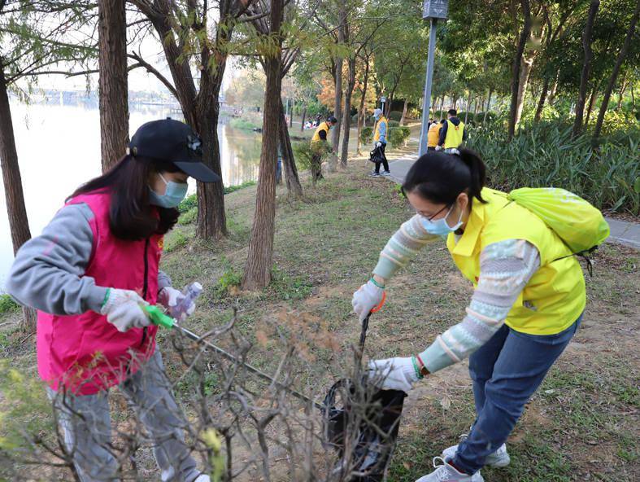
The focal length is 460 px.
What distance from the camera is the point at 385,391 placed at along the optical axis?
5.49 ft

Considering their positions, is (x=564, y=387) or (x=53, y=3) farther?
(x=53, y=3)

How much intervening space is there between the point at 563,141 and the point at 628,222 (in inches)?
96.9

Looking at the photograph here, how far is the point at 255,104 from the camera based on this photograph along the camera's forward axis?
161 ft

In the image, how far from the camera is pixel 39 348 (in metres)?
1.62

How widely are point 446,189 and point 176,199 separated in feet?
3.26

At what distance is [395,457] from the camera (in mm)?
2324

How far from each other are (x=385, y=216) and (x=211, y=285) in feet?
11.4

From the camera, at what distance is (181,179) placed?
5.61 ft

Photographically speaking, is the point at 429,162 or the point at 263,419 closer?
the point at 263,419

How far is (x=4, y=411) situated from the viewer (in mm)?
1380

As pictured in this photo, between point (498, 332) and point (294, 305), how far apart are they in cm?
294

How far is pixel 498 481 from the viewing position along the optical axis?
213 centimetres

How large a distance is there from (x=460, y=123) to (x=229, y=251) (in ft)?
20.5

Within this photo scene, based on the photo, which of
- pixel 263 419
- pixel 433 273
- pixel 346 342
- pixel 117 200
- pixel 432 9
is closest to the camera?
pixel 263 419

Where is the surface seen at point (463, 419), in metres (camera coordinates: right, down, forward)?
(0.80, 1.00, 2.58)

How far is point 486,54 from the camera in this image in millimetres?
13039

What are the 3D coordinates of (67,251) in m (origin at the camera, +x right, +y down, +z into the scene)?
(-0.78, 0.03, 1.42)

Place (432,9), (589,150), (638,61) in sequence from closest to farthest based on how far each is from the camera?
(432,9), (589,150), (638,61)

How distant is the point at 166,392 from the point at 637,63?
11966 mm

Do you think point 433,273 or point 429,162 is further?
point 433,273

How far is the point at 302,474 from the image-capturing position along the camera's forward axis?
1236 mm

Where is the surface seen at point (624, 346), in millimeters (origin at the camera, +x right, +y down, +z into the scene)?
(2102, 726, 3184)
